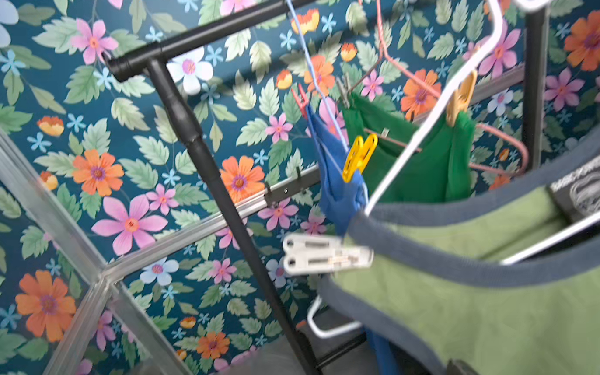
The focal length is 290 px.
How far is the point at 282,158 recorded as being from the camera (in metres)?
0.70

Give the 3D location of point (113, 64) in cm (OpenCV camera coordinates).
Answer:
(-20.3, -12.4, 33.5)

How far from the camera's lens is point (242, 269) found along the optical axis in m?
0.74

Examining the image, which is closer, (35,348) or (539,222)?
(539,222)

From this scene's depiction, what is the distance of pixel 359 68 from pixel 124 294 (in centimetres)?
72.5

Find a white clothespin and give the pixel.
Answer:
(325,254)

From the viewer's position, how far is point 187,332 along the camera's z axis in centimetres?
74.4

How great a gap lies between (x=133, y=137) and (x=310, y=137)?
0.37 meters

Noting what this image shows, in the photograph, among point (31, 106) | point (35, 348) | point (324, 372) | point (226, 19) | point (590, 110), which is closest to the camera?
point (226, 19)

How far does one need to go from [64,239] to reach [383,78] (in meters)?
0.76

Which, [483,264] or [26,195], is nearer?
[483,264]

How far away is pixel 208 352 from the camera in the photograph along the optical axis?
778 millimetres

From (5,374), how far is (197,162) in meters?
0.36

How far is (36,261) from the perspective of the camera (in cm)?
51.3

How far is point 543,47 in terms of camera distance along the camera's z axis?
0.51 m

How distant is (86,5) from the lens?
0.52 m

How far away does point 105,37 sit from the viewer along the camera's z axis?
0.54 meters

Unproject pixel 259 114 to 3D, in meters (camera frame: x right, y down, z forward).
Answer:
(-0.087, -0.145, 0.656)
